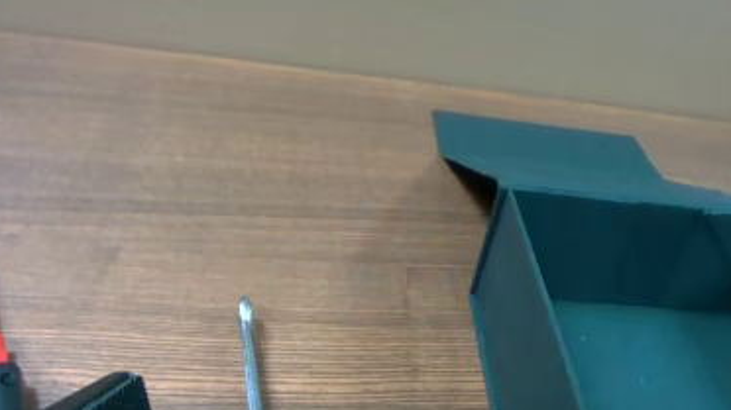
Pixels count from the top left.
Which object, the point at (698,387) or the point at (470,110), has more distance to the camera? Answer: The point at (470,110)
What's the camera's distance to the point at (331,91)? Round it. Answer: 58 centimeters
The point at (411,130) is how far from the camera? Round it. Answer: 54 centimeters
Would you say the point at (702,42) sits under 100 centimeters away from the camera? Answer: Yes
